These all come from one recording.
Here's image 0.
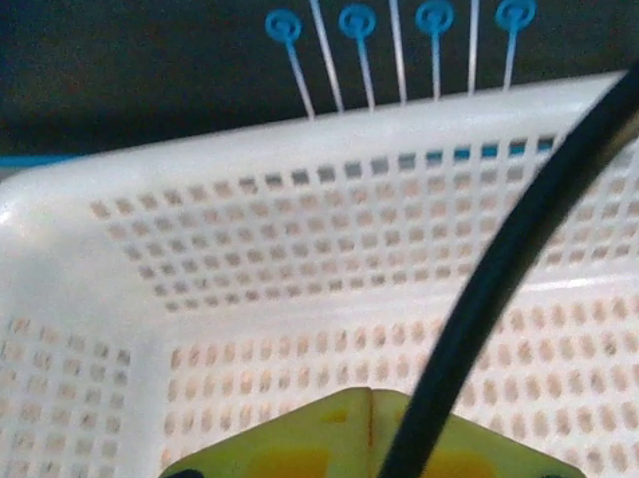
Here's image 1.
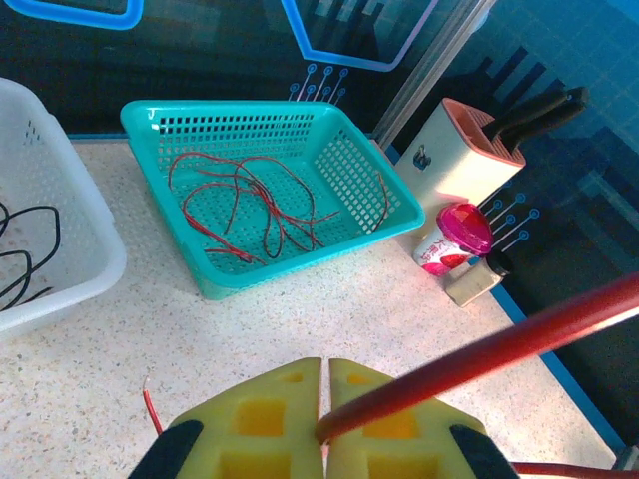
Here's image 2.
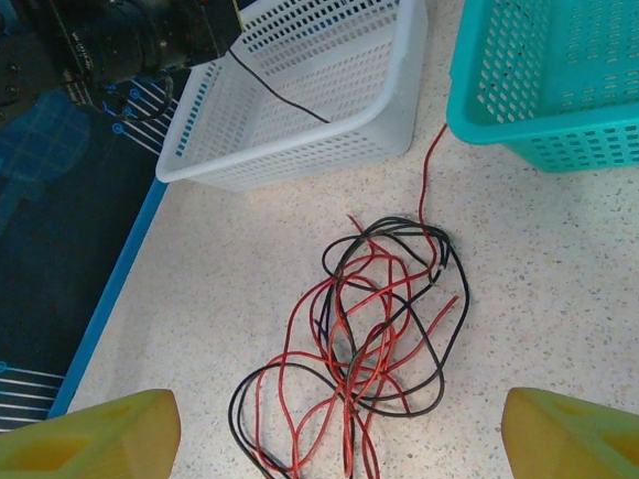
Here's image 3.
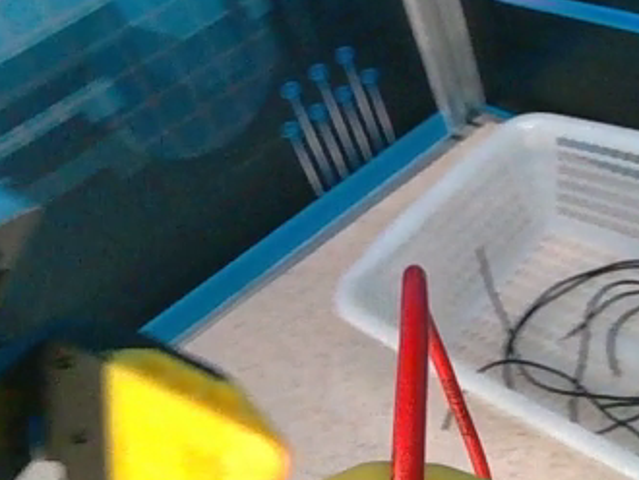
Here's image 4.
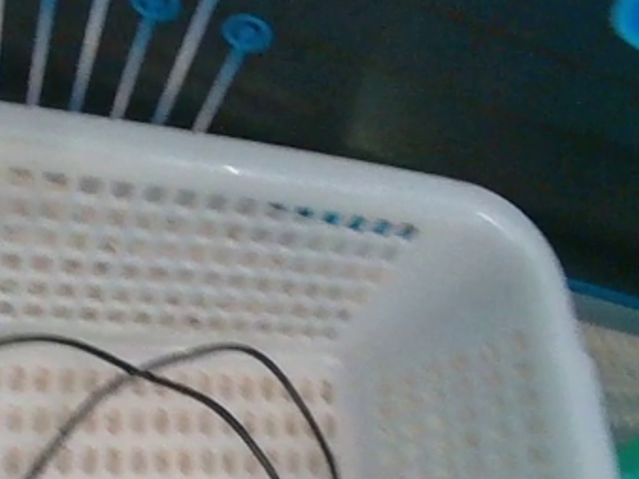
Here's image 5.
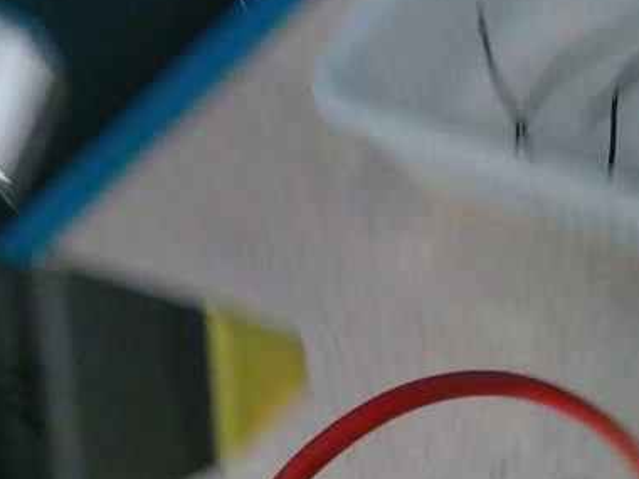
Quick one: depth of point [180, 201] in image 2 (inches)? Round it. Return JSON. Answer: {"answer_in": 28}
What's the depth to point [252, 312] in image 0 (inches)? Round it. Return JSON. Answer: {"answer_in": 11}
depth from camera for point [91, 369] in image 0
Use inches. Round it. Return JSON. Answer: {"answer_in": 9}
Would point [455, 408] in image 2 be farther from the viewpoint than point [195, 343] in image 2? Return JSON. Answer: {"answer": false}
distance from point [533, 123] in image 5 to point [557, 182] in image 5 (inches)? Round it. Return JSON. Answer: {"answer_in": 6}
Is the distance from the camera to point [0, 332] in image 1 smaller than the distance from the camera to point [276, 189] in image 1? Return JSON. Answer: {"answer": true}
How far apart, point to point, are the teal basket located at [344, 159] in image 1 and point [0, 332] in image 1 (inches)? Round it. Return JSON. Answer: {"answer_in": 19}
